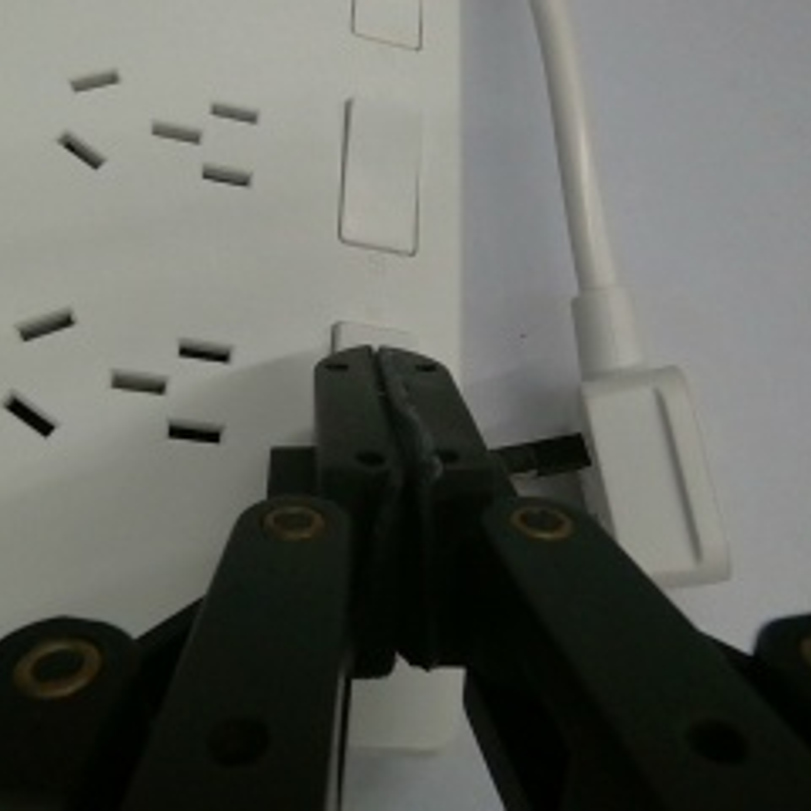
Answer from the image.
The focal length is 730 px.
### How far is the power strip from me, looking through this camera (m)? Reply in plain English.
The power strip sits 0.119 m from the camera.

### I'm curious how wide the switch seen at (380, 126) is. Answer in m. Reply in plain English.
Edge to edge, the switch seen at (380, 126) spans 0.014 m.

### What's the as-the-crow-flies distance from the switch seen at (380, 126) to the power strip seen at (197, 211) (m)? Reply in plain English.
The vector from the switch seen at (380, 126) to the power strip seen at (197, 211) has a length of 0.038 m.

